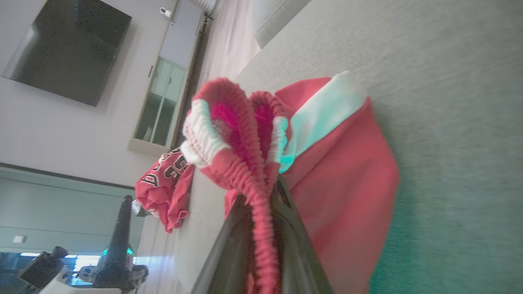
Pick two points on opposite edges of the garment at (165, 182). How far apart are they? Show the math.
Physical span: about 12.1 cm
Opposite edges: (151, 167), (187, 204)
Span in the image = sqrt((187 - 151)^2 + (204 - 167)^2) = 52 px
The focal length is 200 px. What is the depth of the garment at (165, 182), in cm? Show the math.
Distance = focal length * physical span / span in the image = 200 * 12.1 / 52 = 46.5 cm
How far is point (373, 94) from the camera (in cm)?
15.1
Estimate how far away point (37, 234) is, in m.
1.798
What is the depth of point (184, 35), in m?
2.426
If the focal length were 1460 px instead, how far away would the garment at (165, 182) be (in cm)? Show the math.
Distance = focal length * physical span / span in the image = 1460 * 12.1 / 52 = 339.7 cm
